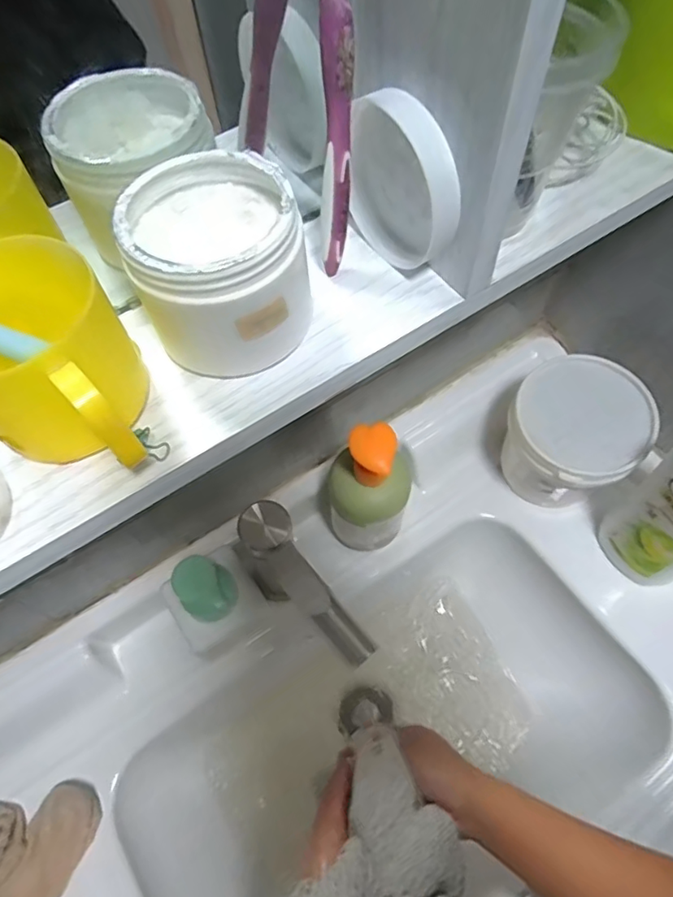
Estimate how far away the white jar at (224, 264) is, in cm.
26.1
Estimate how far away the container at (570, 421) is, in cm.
57.4
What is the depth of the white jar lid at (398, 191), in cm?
27.5
